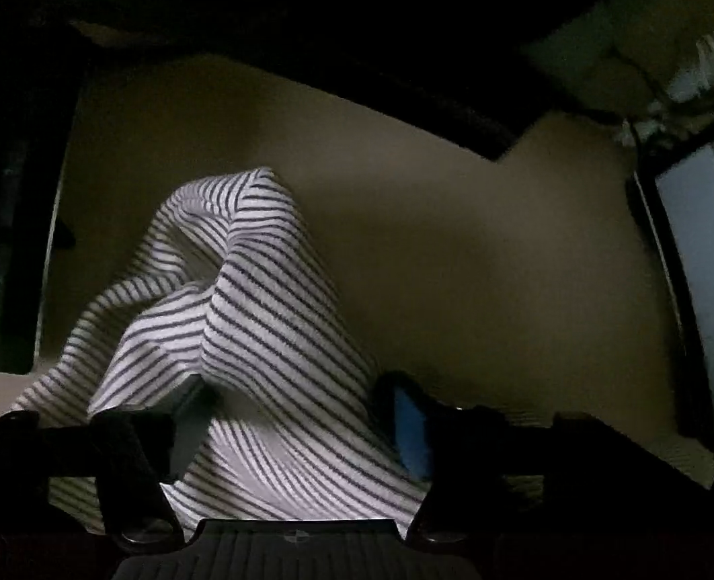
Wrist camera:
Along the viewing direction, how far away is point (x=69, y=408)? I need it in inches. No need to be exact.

5 in

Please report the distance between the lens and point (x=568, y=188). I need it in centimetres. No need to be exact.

41 cm

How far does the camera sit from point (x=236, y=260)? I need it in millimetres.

137 mm

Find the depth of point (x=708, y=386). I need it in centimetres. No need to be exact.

39 cm

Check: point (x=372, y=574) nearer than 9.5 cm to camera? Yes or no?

yes

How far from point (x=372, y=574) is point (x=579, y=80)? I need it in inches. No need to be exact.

19 in

